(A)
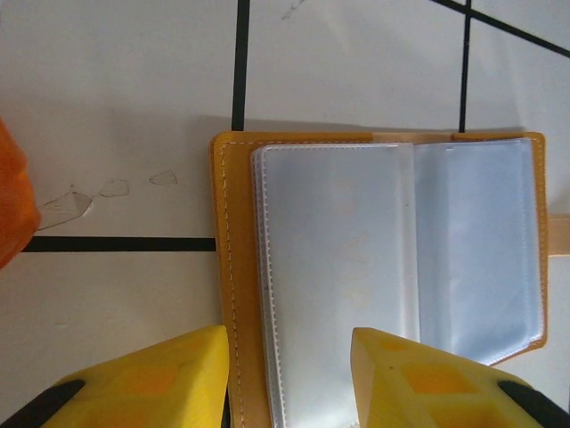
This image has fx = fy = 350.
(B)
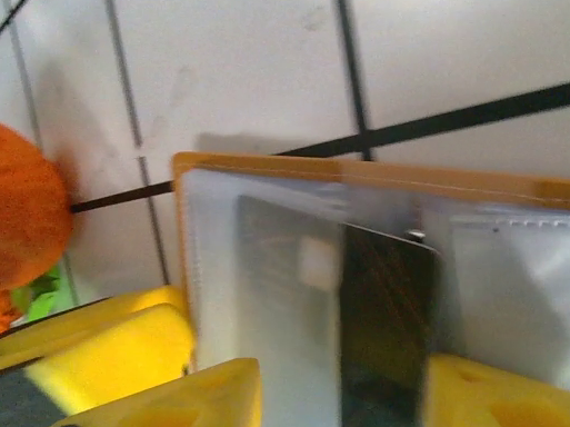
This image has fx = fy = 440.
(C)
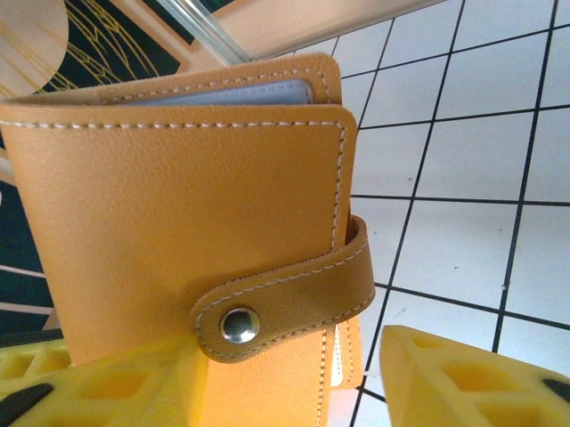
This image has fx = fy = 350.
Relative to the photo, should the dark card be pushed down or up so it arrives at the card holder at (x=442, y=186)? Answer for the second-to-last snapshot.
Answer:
up
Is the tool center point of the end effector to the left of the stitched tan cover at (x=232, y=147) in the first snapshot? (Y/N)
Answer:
N.
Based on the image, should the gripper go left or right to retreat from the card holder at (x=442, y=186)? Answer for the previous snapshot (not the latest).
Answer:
left
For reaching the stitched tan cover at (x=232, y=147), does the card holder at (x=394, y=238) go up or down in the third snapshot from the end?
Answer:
up
